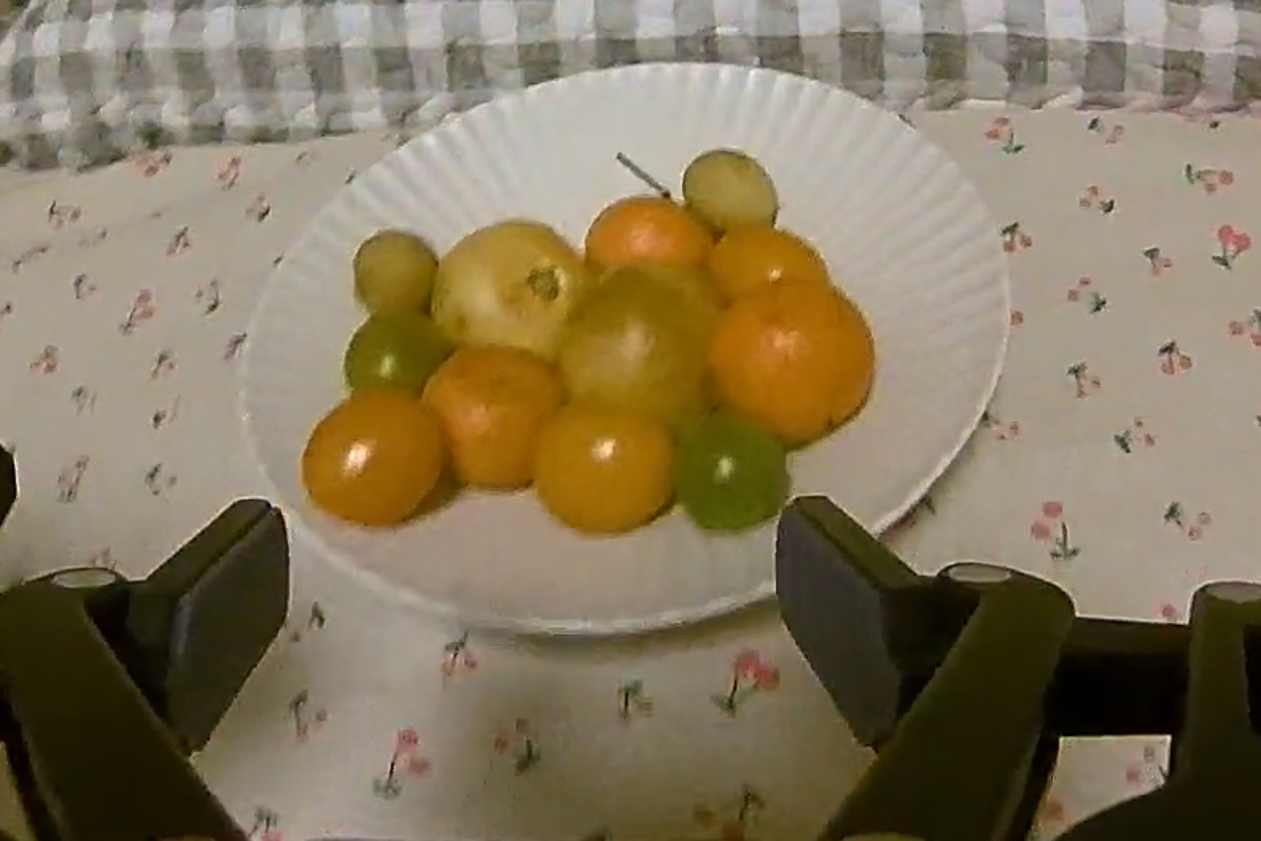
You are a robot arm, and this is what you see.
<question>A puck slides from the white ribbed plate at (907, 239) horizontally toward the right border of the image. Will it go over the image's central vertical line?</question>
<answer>No</answer>
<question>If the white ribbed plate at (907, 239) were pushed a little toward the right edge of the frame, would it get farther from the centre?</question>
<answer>Yes</answer>
